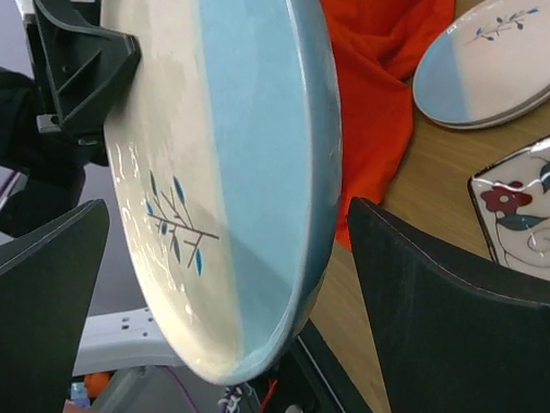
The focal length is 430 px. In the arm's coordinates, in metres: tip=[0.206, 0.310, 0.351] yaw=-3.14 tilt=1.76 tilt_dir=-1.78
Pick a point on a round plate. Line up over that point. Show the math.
Round plate: at (224, 145)
Where the gripper would land: (225, 209)
Error right in the image ≈ 0.017 m
Error up in the image ≈ 0.006 m
Image right, in the arm's axes = (cos(yaw), sin(yaw)) = (cos(-3.14), sin(-3.14)) = (-1.000, -0.002)
Image up, in the arm's axes = (-sin(yaw), cos(yaw)) = (0.002, -1.000)
Move = error right × image right + error up × image up = 0.017 × (-1.000, -0.002) + 0.006 × (0.002, -1.000) = (-0.017, -0.006) m
Target = tip + move = (0.206, 0.310) + (-0.017, -0.006) = (0.189, 0.304) m
Distance to move = √((-0.017)² + (-0.006)²) = 0.018 m
Lined up before moving (within 0.02 m)? 0.018 < 0.02, so yes
